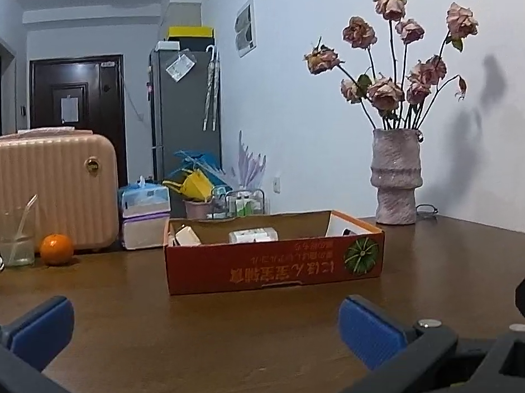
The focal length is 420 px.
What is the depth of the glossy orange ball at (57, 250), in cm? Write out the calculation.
Actual size ~ 6.5 cm
Edges: (39, 250), (74, 250)
Size in pixels = 74 - 39 = 35 px
Distance = focal length * actual size / size in pixels = 420 * 6.5 / 35 = 78.0 cm
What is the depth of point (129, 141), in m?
5.010
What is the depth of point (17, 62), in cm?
416.1
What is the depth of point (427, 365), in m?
0.074
